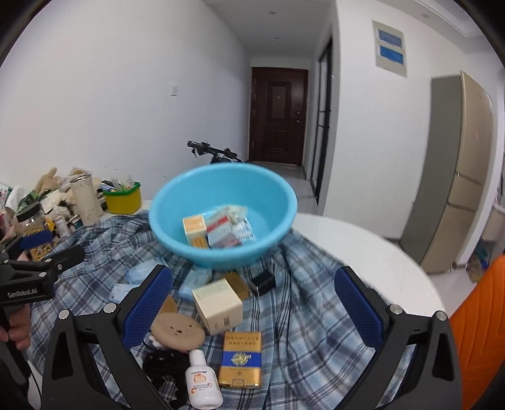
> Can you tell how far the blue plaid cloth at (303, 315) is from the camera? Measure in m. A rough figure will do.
The camera is 0.27 meters from the blue plaid cloth at (303, 315).
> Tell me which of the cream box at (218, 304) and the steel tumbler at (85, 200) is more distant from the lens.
The steel tumbler, it's more distant.
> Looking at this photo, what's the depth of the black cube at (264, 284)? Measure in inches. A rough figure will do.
13 inches.
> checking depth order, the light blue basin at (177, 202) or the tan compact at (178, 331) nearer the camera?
The tan compact sits closer.
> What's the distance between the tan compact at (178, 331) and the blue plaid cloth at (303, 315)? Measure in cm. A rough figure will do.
Roughly 19 centimeters.
